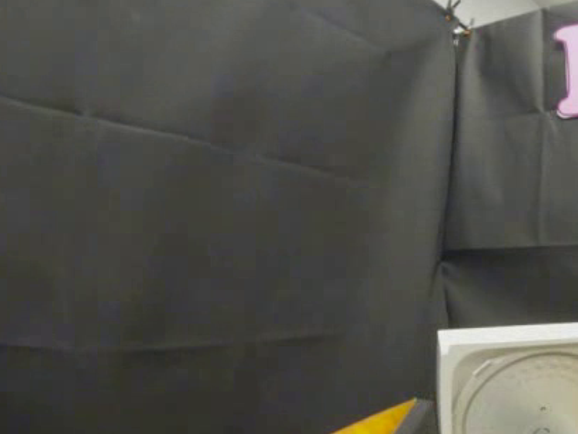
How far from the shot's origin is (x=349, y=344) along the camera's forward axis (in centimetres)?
102.7

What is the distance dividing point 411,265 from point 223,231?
54.5 cm

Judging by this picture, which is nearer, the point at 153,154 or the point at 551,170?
the point at 153,154

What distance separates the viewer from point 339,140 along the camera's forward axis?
1.105 meters

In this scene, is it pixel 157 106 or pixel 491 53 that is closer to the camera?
pixel 157 106

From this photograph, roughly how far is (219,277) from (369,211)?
1.460 feet

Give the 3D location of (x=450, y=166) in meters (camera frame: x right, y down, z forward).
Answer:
(0.494, -0.180, 1.322)

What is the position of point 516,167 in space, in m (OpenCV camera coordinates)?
(0.601, -0.154, 1.083)

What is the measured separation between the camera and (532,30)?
1.170m

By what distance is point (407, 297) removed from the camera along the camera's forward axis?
114.8 centimetres

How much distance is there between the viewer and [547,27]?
1.120 metres

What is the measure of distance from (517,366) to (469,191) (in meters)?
0.855

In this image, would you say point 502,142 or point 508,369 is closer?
point 508,369

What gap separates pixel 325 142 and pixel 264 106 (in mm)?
188

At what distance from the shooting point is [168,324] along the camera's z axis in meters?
0.821

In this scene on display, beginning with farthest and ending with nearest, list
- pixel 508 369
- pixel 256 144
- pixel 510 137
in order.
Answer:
pixel 510 137, pixel 256 144, pixel 508 369

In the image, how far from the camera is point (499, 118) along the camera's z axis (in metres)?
1.186

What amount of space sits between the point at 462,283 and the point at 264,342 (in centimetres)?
57.8

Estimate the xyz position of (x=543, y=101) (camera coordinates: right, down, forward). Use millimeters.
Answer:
(679, -377, 1061)

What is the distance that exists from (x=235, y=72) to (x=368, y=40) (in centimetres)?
46.5

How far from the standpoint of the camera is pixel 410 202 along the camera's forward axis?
121.1 centimetres

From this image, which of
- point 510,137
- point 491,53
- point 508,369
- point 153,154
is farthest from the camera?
point 491,53

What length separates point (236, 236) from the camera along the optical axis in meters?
0.926
